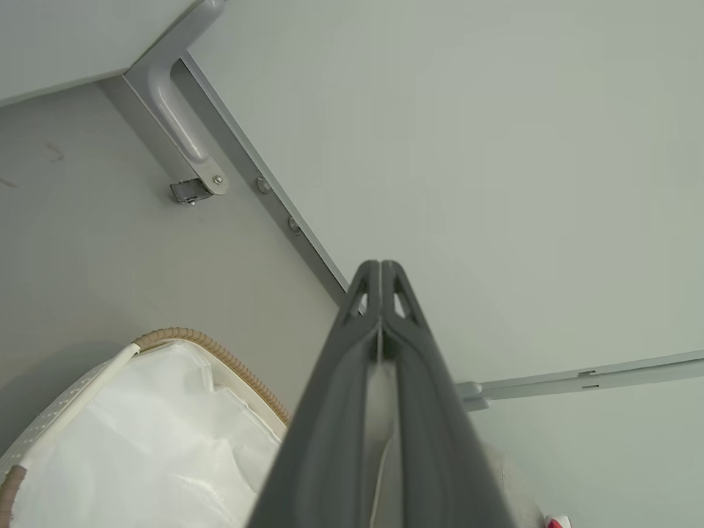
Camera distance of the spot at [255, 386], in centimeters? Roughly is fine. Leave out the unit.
45
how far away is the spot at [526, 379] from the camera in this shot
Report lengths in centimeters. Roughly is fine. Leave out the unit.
84
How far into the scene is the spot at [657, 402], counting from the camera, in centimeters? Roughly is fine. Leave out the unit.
77
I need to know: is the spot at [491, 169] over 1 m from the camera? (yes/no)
No
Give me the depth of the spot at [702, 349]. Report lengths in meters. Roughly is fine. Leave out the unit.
0.66
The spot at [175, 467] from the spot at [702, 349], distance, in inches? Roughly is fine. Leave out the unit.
37
